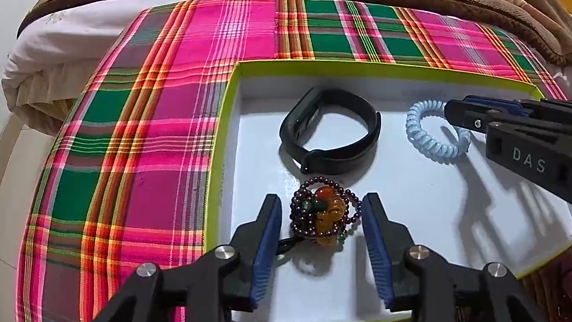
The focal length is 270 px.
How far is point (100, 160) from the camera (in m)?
0.136
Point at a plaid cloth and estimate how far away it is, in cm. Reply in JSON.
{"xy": [119, 196], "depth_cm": 12.6}
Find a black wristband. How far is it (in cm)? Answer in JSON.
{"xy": [335, 161], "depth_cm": 14.3}
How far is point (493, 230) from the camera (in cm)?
14.1
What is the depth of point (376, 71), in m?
0.182
